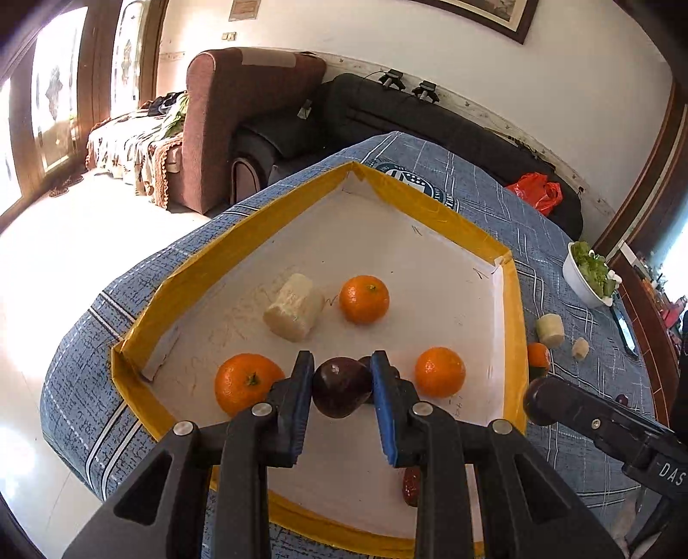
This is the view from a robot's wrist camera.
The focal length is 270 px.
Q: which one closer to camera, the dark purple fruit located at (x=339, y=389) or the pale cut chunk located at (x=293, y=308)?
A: The dark purple fruit.
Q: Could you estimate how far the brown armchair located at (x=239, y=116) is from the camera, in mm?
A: 1020mm.
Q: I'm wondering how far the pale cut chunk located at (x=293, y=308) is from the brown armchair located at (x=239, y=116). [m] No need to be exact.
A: 1.31m.
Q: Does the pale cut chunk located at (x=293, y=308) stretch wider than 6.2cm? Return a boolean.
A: False
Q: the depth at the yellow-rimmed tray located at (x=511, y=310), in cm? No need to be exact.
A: 22cm.
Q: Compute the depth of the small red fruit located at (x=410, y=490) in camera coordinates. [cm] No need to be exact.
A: 11cm.
